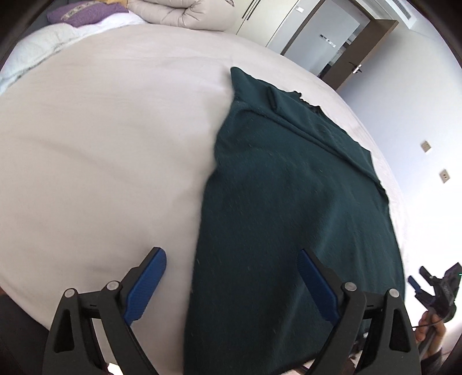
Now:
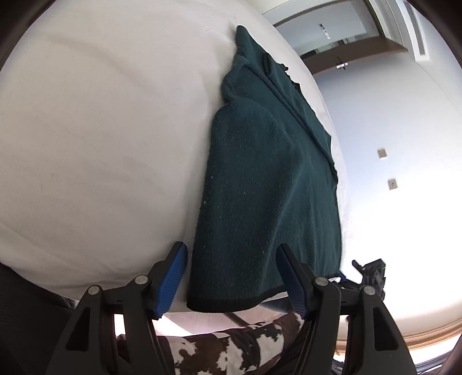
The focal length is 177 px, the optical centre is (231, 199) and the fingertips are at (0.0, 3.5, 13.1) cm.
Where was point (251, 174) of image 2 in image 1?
[259, 243]
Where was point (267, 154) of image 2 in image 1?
[283, 209]
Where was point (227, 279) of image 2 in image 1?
[225, 362]
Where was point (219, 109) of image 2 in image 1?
[210, 177]
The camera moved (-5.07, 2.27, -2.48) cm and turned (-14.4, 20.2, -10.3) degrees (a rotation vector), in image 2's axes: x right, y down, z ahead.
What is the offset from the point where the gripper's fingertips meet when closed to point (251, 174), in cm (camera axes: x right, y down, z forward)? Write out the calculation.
In image 1: (259, 243)
Lens distortion: small
Without the rotation = (259, 243) rotated by (14.4, -20.2, 10.3) degrees = (192, 196)
Disparity in x = 192 - 251 = -59 px
Pixels from centre = 192 - 231 = -39 px
Depth = (focal length * move right - pixels from centre * move ahead) / disparity = (177 * (-5.07) - (-39) * (-2.48)) / (-59) = (-897.39 - 96.72) / (-59) = -994.11 / (-59) = 16.8 cm
Right of the camera = (x - centre x) * depth / focal length = (251 - 231) * 16.8 / 177 = 1.9 cm
Down from the camera = (y - centre y) * depth / focal length = (174 - 199) * 16.8 / 177 = -2.4 cm
Offset = (right, down, depth) - fingertips = (1.9, -2.4, 16.8) - (0.0, 3.5, 13.1) = (1.9, -5.9, 3.7) cm
Would the fingertips close on that exact spot? no
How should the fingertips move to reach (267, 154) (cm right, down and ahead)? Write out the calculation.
In image 1: (283, 209)
Lens distortion: small
Without the rotation = (283, 209) rotated by (14.4, -20.2, 10.3) degrees = (221, 168)
Disparity in x = 221 - 267 = -46 px
Pixels from centre = 221 - 231 = -10 px
Depth = (focal length * move right - pixels from centre * move ahead) / disparity = (177 * (-5.07) - (-10) * (-2.48)) / (-46) = (-897.39 - 24.8) / (-46) = -922.19 / (-46) = 20.0 cm
Right of the camera: about 4.2 cm
Down from the camera: about -5.2 cm
Offset = (right, down, depth) - fingertips = (4.2, -5.2, 20.0) - (0.0, 3.5, 13.1) = (4.2, -8.7, 6.9) cm
Would the fingertips close on that exact spot? no
